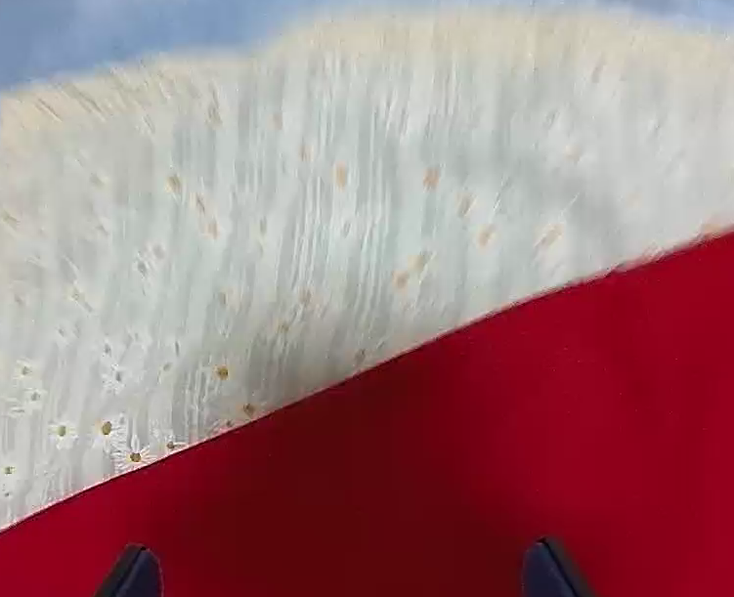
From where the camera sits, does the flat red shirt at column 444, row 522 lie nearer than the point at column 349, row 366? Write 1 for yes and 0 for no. 1
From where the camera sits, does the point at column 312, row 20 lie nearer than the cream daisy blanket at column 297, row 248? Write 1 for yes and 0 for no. 0
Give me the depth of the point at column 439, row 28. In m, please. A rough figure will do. The point at column 439, row 28 sits about 0.27 m away.
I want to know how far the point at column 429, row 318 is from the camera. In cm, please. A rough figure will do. Somewhere near 21 cm.
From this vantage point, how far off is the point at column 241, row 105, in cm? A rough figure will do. It's 27 cm away.
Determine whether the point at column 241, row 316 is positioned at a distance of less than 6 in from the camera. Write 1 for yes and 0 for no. 0
